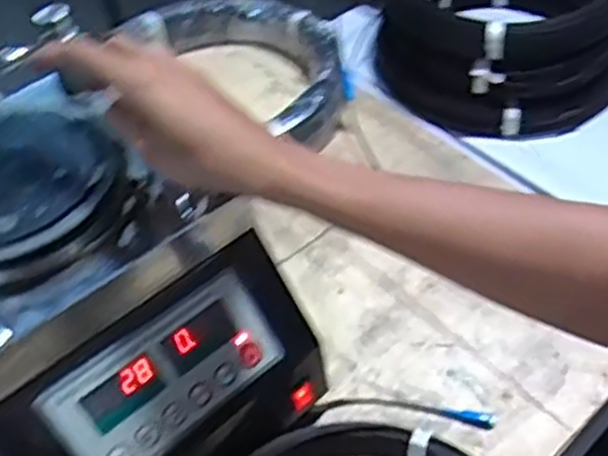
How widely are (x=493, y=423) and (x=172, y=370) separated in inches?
11.00

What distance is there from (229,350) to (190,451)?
0.326 feet

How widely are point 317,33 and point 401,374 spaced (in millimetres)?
470

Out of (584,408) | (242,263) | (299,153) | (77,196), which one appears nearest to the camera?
(299,153)

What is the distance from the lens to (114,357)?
1.760 feet

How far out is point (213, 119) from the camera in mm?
468

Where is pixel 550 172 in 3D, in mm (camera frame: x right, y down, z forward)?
(298, -67, 877)

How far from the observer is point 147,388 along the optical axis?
0.55 m

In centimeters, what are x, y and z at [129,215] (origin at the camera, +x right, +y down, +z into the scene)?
(-11.8, -0.9, 54.3)

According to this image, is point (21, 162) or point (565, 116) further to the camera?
point (565, 116)

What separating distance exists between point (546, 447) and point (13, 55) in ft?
1.76

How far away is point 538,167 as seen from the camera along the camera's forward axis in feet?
2.87

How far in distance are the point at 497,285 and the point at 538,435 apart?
0.28 m

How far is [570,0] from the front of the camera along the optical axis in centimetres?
102.4

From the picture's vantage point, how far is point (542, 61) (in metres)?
0.86

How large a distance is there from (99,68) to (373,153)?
0.43 metres

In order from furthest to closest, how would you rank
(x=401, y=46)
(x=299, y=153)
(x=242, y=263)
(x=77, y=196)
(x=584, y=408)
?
(x=401, y=46), (x=584, y=408), (x=242, y=263), (x=77, y=196), (x=299, y=153)

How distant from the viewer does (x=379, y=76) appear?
1.01 meters

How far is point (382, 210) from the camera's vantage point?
1.417ft

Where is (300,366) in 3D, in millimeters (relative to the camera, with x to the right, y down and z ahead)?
(-1, 111, 616)

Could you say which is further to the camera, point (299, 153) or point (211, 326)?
point (211, 326)

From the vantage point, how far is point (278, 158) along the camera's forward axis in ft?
1.52

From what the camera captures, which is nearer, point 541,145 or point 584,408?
point 584,408
